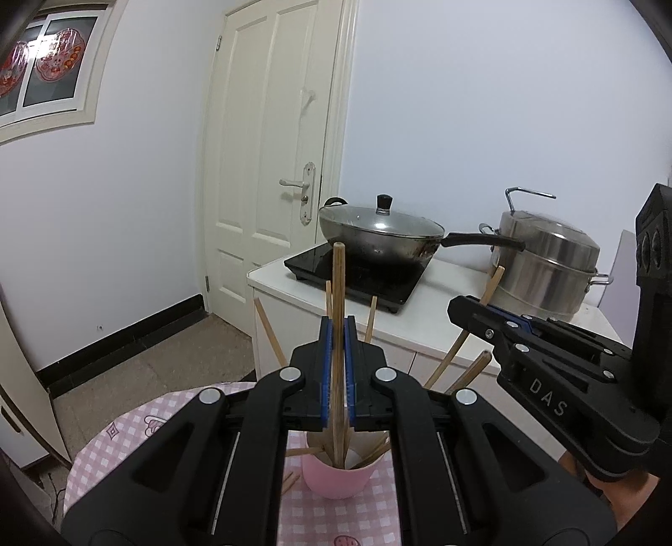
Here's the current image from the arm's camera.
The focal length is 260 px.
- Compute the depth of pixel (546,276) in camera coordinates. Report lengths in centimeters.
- approx. 38.9 centimeters
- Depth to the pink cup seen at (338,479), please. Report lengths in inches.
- approx. 6.6 inches
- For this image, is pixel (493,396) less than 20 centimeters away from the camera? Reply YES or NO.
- NO
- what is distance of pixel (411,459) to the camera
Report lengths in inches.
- approx. 1.7 inches
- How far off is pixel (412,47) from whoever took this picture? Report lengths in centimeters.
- approx. 64.7 centimeters
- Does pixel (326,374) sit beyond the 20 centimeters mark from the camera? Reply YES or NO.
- NO
